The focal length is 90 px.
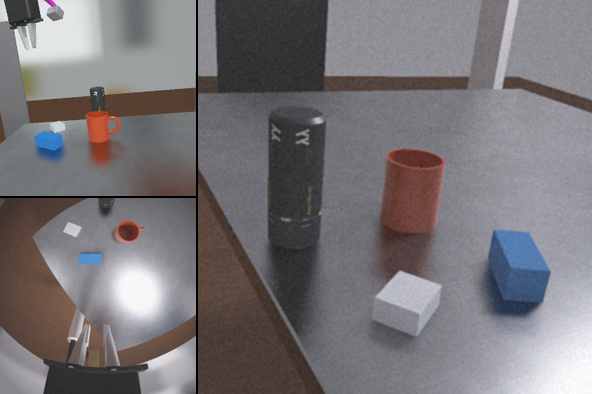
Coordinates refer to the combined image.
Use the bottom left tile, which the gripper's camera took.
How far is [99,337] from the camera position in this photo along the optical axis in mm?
1873

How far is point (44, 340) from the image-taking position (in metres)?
2.103

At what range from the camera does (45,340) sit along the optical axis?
211.8 centimetres

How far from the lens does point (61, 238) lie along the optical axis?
293 mm

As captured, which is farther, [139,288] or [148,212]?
[139,288]

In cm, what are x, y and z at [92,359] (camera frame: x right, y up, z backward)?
(-17.0, -153.7, -194.7)

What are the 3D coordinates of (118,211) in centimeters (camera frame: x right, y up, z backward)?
(6.2, 29.8, -23.5)

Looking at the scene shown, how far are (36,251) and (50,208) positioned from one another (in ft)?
1.995

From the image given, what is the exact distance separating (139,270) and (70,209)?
366 millimetres

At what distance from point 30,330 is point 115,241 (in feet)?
8.808

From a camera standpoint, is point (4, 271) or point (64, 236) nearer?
point (64, 236)

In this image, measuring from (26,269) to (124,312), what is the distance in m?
1.511

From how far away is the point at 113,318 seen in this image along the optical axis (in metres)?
0.488

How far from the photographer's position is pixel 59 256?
330 mm

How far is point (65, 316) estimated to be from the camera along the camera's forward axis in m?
1.577

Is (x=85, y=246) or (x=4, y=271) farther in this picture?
(x=4, y=271)

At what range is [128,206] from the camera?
0.218 metres
